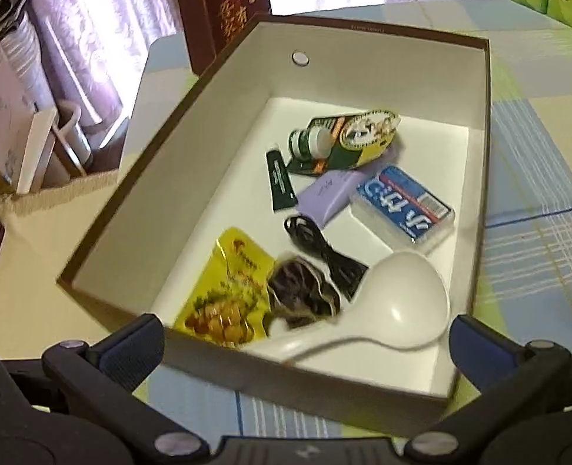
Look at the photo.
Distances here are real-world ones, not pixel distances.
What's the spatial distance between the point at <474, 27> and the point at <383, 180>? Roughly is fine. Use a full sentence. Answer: Between the point at <474, 27> and the point at <383, 180>, the distance is 0.39 m.
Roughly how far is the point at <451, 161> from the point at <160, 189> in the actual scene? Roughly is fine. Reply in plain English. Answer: Straight-line distance, the point at <451, 161> to the point at <160, 189>: 0.29 m.
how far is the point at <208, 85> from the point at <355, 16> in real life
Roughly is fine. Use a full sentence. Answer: Between the point at <355, 16> and the point at <208, 85>, the distance is 0.38 m.
